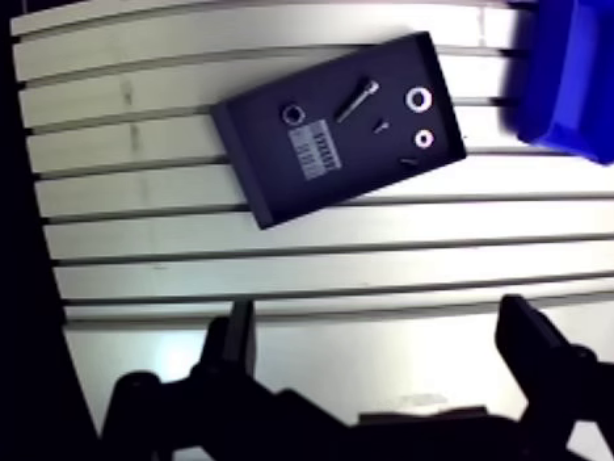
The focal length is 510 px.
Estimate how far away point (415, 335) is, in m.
0.545
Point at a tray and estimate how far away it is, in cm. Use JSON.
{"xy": [273, 191], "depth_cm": 48.6}
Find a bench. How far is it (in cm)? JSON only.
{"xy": [327, 263], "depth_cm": 52.3}
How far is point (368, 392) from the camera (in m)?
0.574
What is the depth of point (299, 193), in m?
0.487
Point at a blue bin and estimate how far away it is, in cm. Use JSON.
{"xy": [549, 93], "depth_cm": 39.4}
